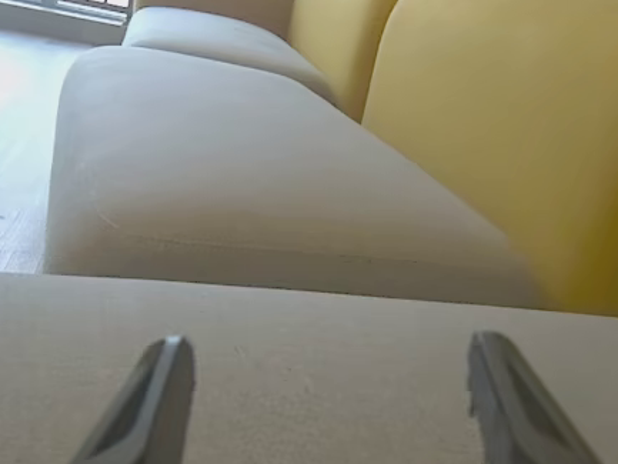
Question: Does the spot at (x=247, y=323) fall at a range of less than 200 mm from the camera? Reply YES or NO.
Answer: NO

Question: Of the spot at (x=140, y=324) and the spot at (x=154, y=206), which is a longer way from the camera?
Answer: I think the spot at (x=154, y=206).

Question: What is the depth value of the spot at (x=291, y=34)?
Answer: I'd say 2815 mm.

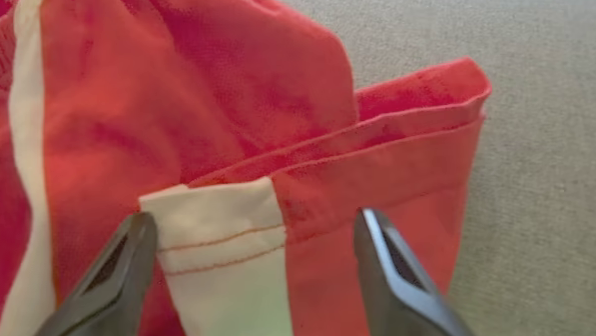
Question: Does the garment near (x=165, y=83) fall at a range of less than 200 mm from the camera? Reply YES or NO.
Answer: YES

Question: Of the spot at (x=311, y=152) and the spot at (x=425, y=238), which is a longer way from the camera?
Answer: I think the spot at (x=425, y=238).

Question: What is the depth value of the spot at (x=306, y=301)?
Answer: I'd say 116 mm.

